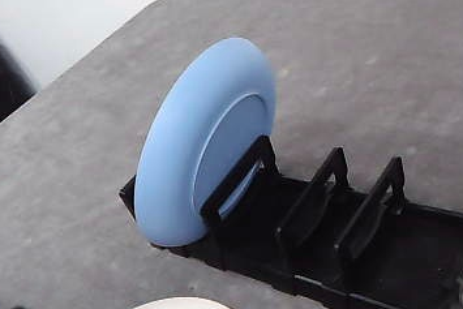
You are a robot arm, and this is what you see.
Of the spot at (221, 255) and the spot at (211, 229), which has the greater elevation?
spot at (211, 229)
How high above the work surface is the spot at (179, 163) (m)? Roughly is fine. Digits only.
0.14
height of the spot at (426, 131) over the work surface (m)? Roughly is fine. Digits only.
0.00
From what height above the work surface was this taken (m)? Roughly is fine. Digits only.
0.40
